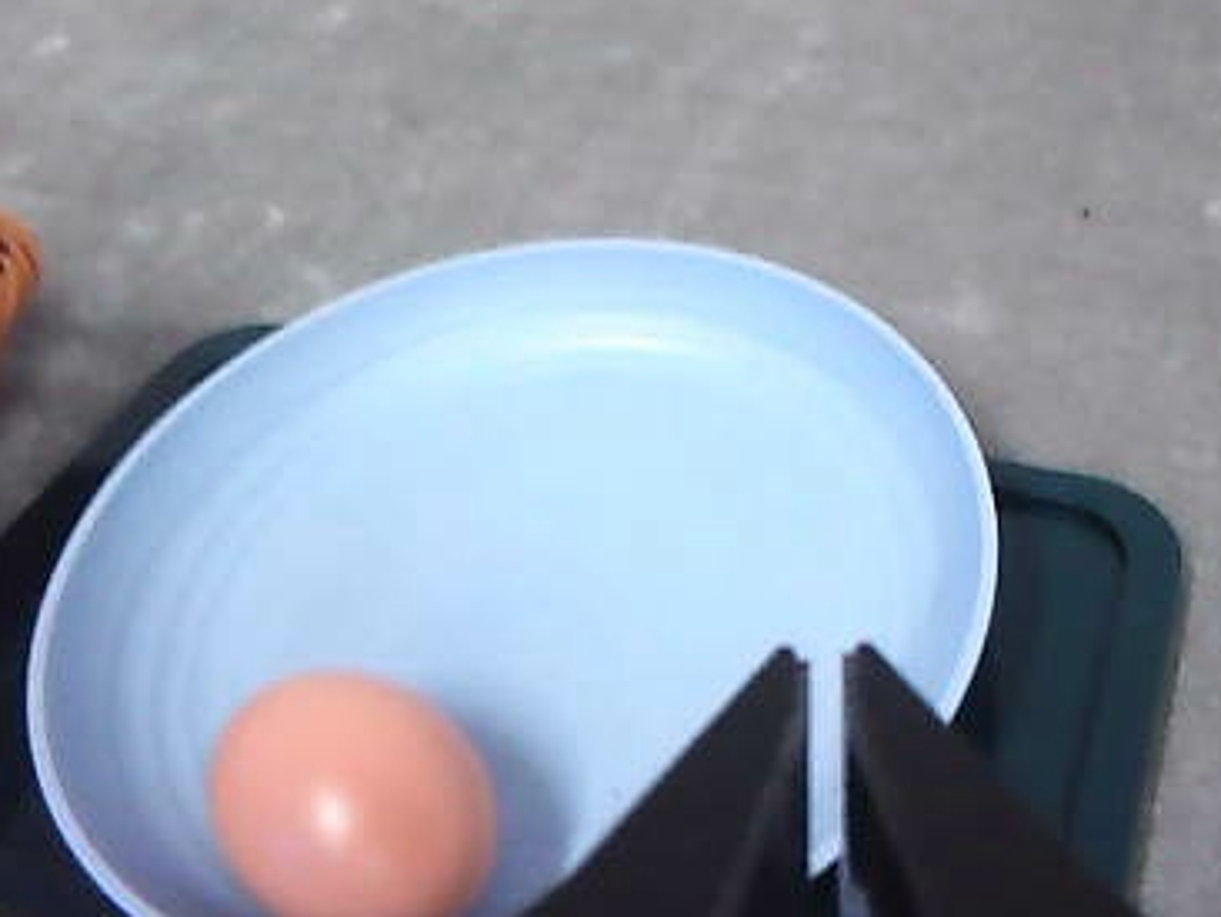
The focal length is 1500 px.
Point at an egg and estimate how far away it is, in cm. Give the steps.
Location: (358, 825)
Edge pixels: (211, 810), (495, 810)
Span in the image = 495 - 211 = 284 px
True span ≈ 4.9 cm
Distance = focal length · true span / span in the image = 1500 · 4.9 / 284 = 25.9 cm
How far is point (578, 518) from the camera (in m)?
0.354
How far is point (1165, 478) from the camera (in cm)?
36.5
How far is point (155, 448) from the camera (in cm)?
34.5
